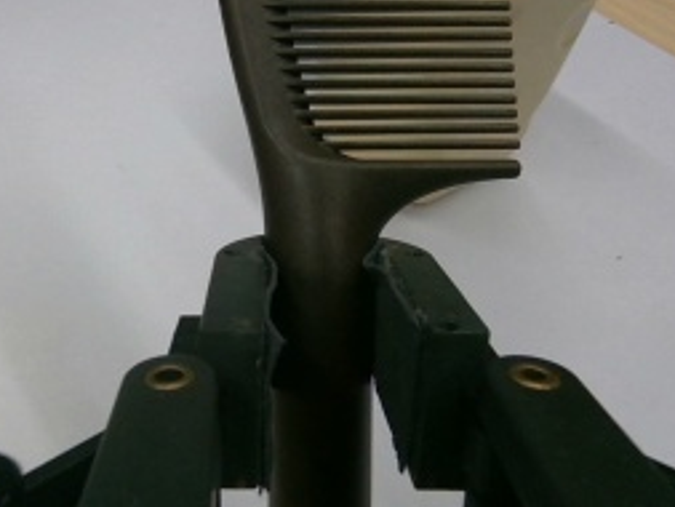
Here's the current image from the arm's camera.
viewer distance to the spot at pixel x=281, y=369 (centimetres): 9.4
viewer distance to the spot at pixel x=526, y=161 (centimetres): 29.5
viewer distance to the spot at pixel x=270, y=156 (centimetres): 9.4
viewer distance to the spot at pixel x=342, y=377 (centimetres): 9.4
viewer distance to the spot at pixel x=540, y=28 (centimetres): 20.5
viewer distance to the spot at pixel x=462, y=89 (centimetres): 9.7
